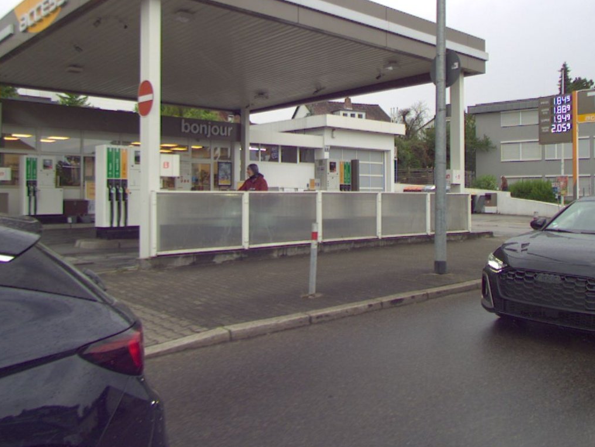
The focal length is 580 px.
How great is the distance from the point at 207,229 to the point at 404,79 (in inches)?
392

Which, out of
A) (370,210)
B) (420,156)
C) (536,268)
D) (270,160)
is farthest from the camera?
(420,156)

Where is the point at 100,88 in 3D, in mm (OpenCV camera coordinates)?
(-6378, -4202, 18308)

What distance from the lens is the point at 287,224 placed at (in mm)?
11207

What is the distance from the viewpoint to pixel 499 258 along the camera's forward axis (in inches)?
251

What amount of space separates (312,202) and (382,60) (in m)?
5.83

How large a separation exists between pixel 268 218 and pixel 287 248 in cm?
70

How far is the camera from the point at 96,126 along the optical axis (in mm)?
18485

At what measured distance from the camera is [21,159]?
16.9 meters

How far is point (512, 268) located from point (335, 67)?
37.0ft

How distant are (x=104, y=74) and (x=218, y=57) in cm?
387

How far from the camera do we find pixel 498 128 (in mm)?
56220

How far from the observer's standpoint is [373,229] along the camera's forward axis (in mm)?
12930

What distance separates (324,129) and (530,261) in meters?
20.2

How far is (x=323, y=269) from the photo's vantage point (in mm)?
9294

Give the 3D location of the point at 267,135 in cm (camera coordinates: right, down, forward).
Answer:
(-124, -345, 2354)

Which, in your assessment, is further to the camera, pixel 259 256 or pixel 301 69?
pixel 301 69

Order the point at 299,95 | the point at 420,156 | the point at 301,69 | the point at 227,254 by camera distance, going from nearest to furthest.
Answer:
the point at 227,254 < the point at 301,69 < the point at 299,95 < the point at 420,156

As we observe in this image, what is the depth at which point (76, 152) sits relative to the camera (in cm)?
1860

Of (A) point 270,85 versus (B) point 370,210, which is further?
(A) point 270,85

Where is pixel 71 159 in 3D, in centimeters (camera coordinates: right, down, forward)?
(-862, -235, 2162)

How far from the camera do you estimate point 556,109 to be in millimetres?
23406

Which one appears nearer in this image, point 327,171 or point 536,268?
point 536,268
